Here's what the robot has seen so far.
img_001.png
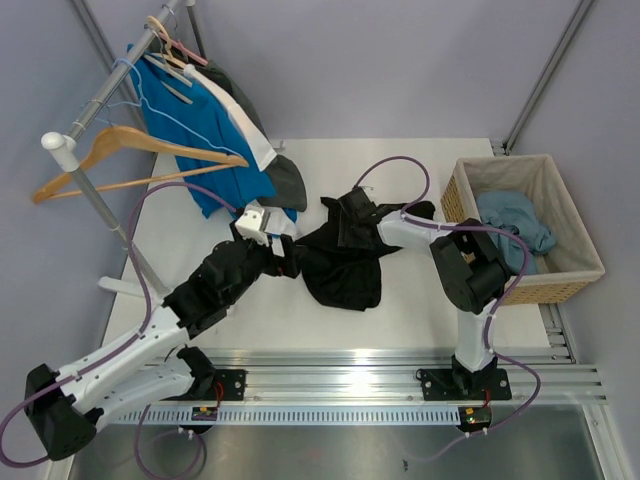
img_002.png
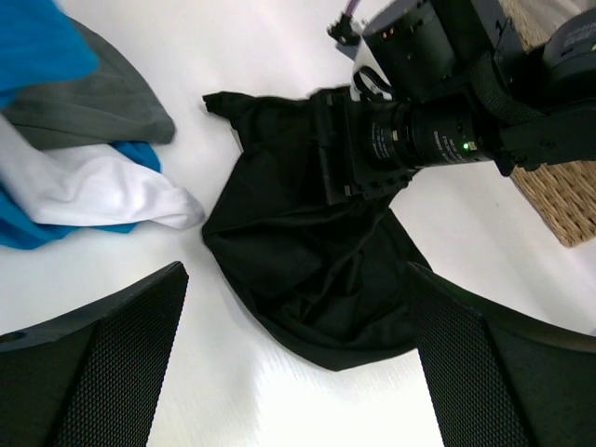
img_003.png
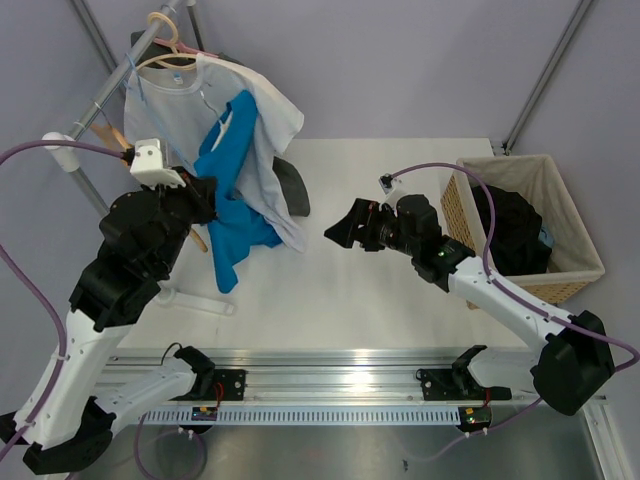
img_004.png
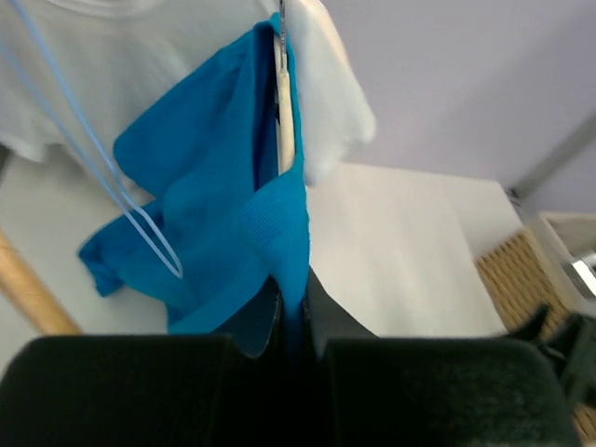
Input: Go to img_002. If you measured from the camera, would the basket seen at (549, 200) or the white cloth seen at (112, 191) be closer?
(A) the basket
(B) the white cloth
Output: B
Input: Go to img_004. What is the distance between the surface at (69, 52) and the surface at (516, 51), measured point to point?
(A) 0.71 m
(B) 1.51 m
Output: A
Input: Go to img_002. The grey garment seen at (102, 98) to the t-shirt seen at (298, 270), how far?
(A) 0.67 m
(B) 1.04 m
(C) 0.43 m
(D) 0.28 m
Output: D
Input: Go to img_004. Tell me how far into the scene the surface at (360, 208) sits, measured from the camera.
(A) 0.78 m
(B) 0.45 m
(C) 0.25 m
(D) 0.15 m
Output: A
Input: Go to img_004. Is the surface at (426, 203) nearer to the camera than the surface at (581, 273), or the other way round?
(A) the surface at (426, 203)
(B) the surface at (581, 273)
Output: B
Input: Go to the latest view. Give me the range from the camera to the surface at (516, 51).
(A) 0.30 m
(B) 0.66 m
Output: B
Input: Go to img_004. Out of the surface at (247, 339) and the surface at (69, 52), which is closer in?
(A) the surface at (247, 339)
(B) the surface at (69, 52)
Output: A
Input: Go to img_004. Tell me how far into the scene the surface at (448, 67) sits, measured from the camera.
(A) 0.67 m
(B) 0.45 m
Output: A
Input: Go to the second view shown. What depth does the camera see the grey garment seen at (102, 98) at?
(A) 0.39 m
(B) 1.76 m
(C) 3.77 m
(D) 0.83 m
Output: A
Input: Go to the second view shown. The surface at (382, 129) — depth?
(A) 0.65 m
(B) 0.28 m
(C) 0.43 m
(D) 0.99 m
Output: B
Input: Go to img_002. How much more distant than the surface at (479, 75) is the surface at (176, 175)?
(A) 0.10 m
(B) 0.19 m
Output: B
